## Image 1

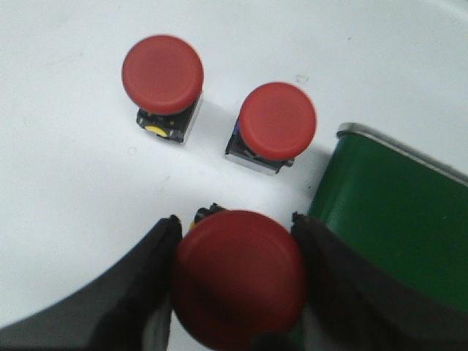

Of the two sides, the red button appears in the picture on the left.
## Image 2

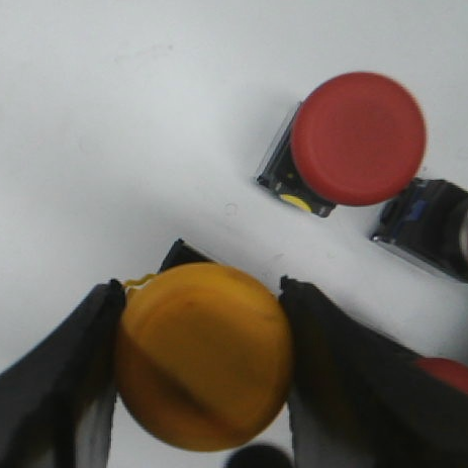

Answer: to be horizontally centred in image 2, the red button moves left.
